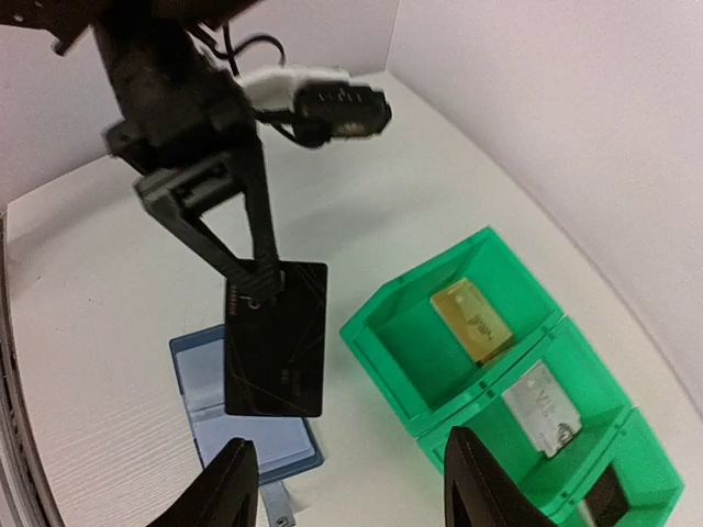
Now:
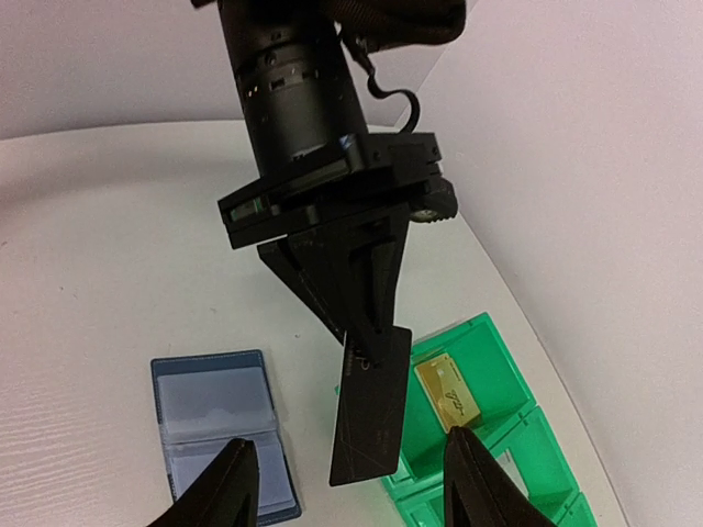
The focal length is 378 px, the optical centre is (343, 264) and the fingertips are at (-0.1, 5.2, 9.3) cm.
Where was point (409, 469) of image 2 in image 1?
[427, 407]
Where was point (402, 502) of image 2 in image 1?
[424, 438]
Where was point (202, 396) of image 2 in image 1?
[217, 363]
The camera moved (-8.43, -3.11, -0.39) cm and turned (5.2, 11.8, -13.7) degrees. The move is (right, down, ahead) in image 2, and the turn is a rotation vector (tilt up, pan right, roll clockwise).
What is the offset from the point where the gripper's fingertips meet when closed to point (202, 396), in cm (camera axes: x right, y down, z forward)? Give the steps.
Match in image 1: (217, 363)
Lens distortion: large, but it mostly cancels out here
Corrected for the turn = (217, 363) rotated by (-5.2, -11.8, 13.7) degrees = (90, 366)
Shift in x = 90 - 202 = -112 px
Pixels from centre = 90 - 343 = -253 px
Depth = (focal length · move right - pixels from centre · move ahead) / shift = (378 · (-8.43) - (-253) · (-0.39)) / (-112) = (-3186.54 - 98.67) / (-112) = -3285.21 / (-112) = 29.3 cm
Right of the camera ≈ -12.0 cm
Down from the camera ≈ 11.3 cm
Offset = (right, down, depth) - fingertips = (-12.0, 11.3, 29.3) - (-0.1, 5.2, 9.3) = (-11.9, 6.1, 20.0) cm
Between the fingers? no
